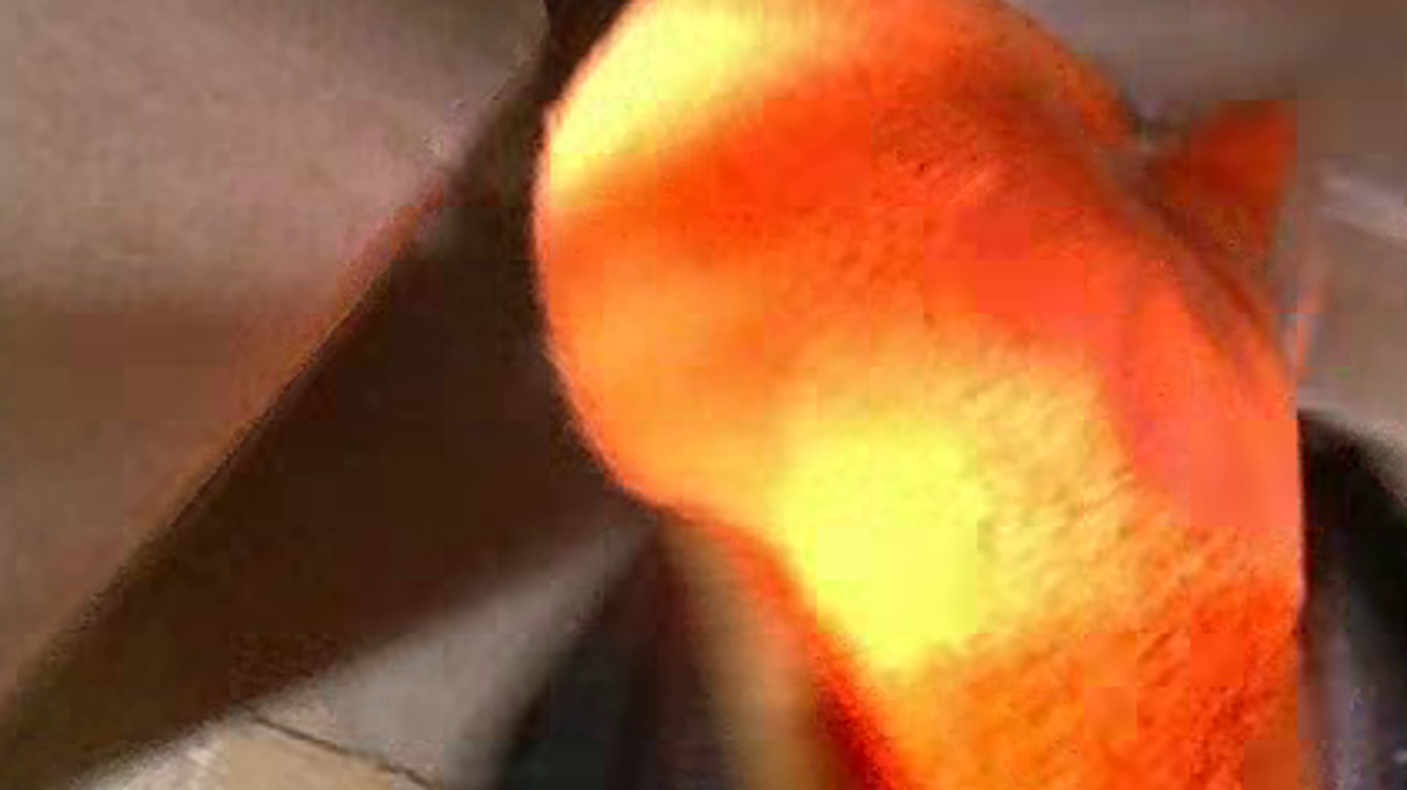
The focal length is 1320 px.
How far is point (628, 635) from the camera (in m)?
0.08
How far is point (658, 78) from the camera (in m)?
0.09
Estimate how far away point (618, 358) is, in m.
0.09
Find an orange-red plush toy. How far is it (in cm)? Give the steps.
Location: (895, 325)
Endpoints: (681, 523), (1297, 488)
Size in pixels = sqrt((1297 - 681)**2 + (523 - 488)**2) = 617 px
True size ~ 3.9 cm
Distance from the camera = focal length * true size / size in pixels = 1320 * 3.9 / 617 = 8.3 cm
